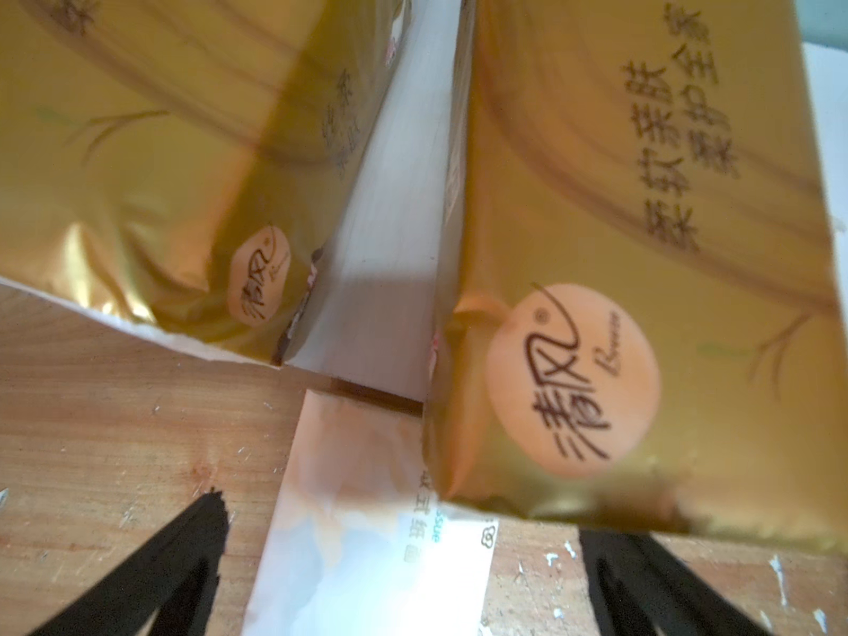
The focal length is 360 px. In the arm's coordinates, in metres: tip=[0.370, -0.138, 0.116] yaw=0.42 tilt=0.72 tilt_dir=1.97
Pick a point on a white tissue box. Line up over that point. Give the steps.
White tissue box: pixel (367, 550)
Spot straight below the gripper: (394, 475)
Error right in the picture ≈ -0.011 m
Error up in the picture ≈ -0.025 m
Picture right, in the arm's axes = (cos(yaw), sin(yaw)) = (cos(0.42), sin(0.42)) = (0.913, 0.408)
Picture up, in the arm's axes = (-sin(yaw), cos(yaw)) = (-0.408, 0.913)
Move = error right · picture right + error up · picture up = -0.011 · (0.913, 0.408) + (-0.025) · (-0.408, 0.913) = (0.000, -0.027) m
Target = tip + move = (0.370, -0.138) + (0.000, -0.027) = (0.370, -0.165) m
Distance to move = √(0.000² + (-0.027)²) = 0.027 m
Already lined up (within 0.02 m)? 0.027 ≥ 0.02, so no
